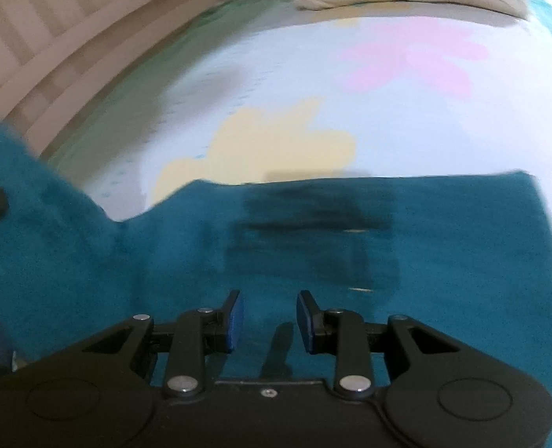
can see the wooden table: No
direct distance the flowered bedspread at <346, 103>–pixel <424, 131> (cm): 9.6
